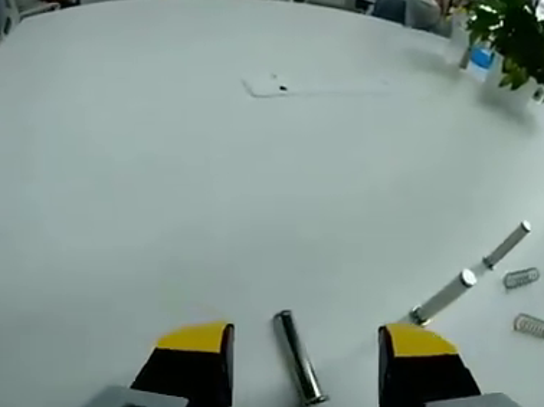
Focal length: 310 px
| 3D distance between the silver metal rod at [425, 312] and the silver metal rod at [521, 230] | 0.120 metres |
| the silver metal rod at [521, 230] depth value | 0.217 metres |
